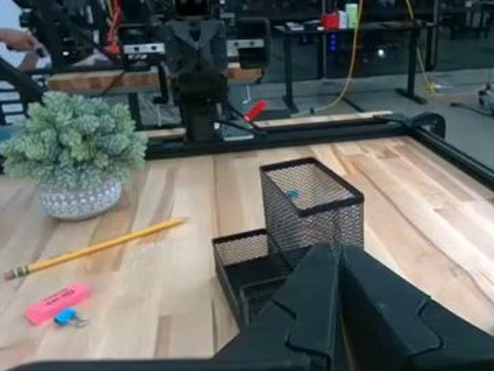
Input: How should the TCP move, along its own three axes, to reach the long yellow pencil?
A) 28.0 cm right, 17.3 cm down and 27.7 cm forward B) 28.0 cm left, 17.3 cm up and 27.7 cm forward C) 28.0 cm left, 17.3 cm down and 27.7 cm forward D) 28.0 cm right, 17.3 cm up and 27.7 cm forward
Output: C
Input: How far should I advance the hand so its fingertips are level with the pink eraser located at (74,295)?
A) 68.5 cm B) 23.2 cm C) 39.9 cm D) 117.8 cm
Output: B
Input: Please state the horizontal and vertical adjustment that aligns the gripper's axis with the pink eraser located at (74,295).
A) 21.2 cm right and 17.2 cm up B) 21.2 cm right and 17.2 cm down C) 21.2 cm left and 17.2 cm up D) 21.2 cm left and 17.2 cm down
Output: D
